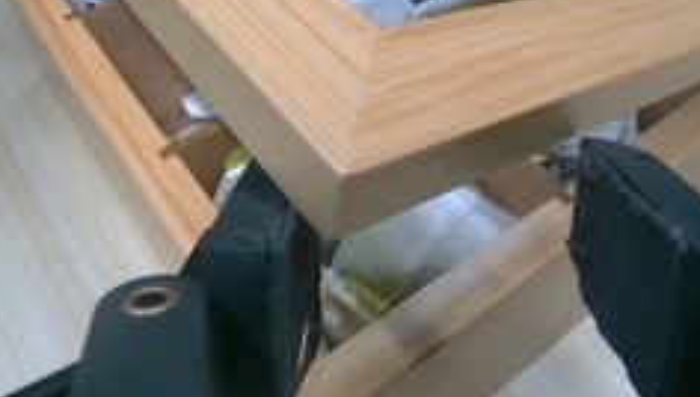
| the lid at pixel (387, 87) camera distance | 79 mm |
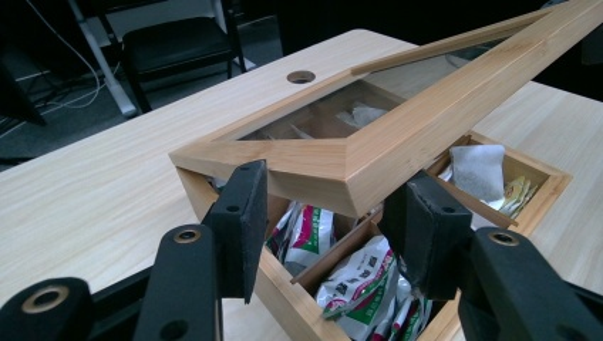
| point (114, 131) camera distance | 438 mm |
